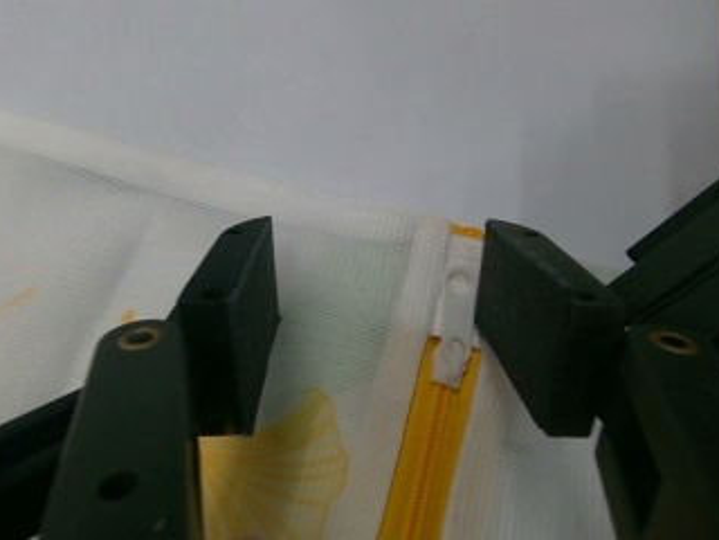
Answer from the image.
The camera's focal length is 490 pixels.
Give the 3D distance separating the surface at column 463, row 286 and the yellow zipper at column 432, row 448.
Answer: 36 mm.
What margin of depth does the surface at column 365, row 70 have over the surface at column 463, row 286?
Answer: 32 mm.
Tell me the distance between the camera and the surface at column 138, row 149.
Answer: 128 mm.
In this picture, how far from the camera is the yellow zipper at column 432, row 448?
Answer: 100 mm.
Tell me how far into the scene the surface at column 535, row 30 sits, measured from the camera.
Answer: 157 mm.
